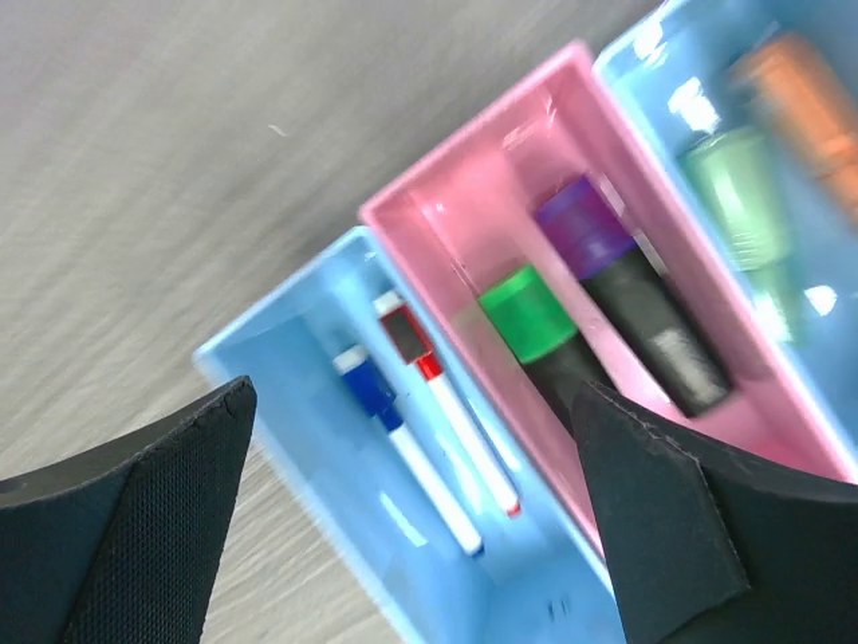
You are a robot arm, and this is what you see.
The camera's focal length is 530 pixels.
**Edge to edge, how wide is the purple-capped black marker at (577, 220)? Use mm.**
24

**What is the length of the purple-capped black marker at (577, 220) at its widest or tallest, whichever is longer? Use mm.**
102

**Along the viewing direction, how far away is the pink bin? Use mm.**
218

